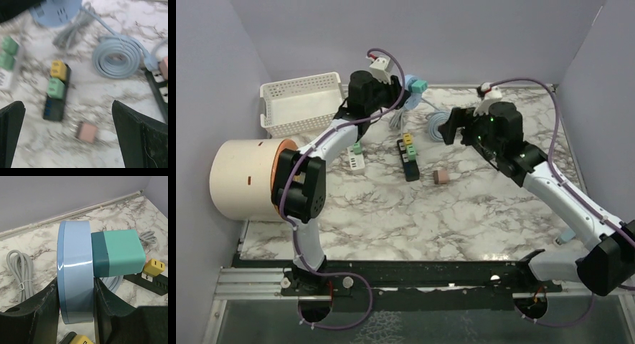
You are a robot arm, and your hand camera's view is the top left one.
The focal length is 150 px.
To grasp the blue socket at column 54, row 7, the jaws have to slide left.
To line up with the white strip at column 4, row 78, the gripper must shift left.
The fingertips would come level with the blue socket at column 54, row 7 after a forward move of 19.9 centimeters.
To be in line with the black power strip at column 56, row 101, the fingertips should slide 3.6 centimeters left.
